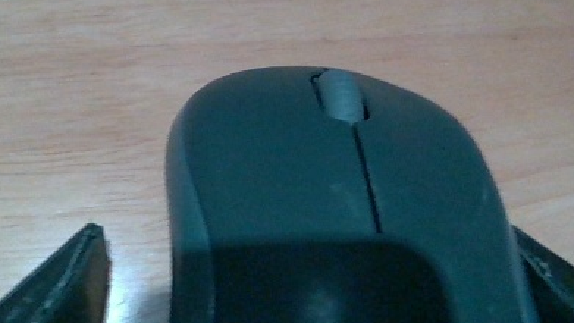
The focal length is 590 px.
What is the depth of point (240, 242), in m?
0.08
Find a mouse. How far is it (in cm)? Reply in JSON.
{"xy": [333, 184], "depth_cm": 8.6}
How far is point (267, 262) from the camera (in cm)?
7.9
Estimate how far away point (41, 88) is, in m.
0.12
